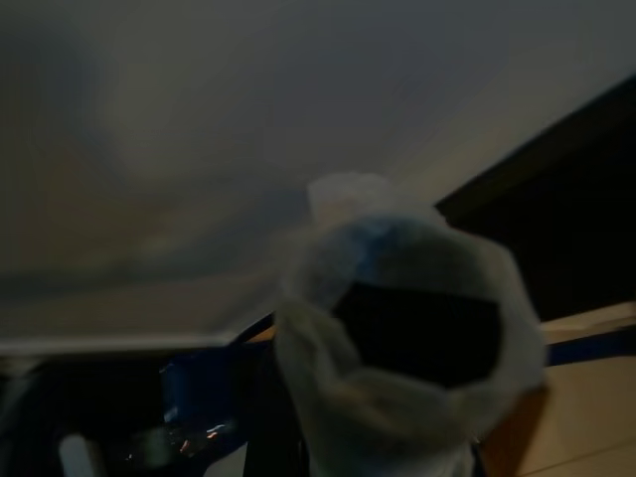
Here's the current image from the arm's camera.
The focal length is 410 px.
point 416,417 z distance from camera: 6.8 cm
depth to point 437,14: 16.2 cm
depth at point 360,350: 8.1 cm
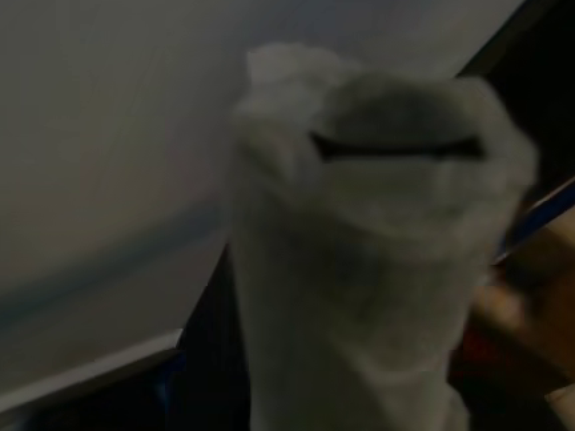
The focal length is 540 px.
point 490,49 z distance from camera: 43.9 cm
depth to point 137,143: 29.5 cm
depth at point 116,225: 36.7 cm
